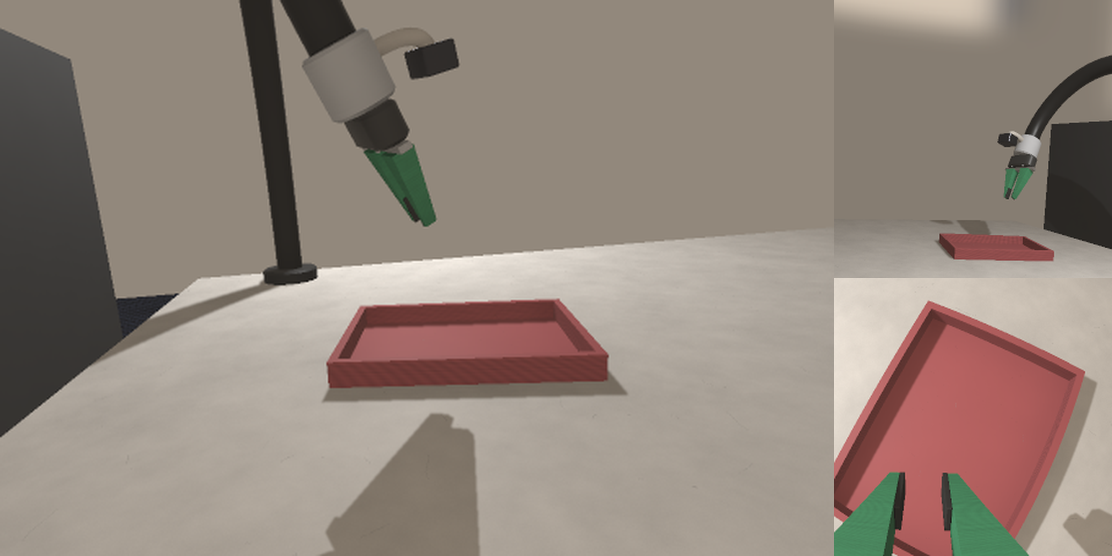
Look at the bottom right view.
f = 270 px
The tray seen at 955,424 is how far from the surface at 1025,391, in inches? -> 3.0 in
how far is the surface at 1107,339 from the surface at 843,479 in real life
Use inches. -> 12.7 in
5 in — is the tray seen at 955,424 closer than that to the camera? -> No
